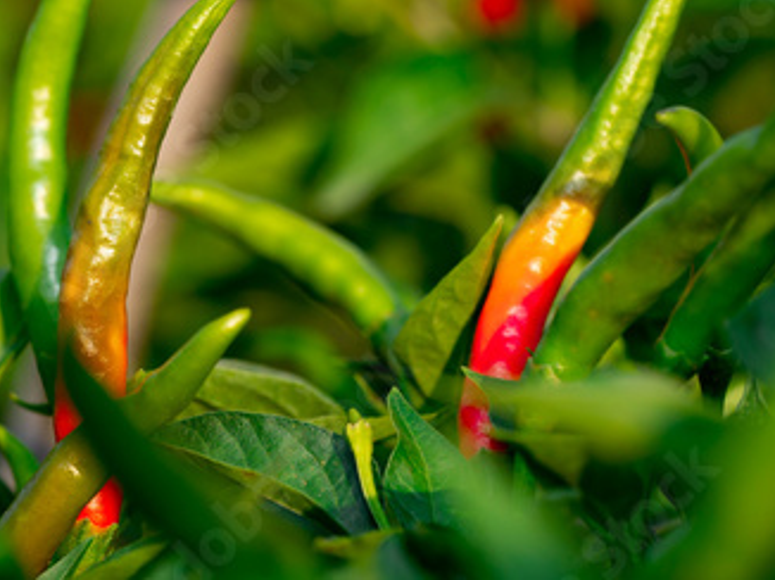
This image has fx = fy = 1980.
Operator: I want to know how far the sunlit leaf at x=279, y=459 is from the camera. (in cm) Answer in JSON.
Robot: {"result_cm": 23.7}
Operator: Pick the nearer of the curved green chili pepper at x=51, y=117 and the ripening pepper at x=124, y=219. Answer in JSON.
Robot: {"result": "ripening pepper"}
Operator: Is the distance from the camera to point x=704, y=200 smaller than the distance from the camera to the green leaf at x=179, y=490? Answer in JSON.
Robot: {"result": false}
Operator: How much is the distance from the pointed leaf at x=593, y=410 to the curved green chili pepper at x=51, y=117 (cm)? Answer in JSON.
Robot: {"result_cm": 11.0}
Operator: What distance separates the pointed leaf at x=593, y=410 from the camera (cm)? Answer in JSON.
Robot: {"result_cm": 19.8}
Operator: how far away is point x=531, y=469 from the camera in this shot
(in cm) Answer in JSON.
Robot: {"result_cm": 24.3}
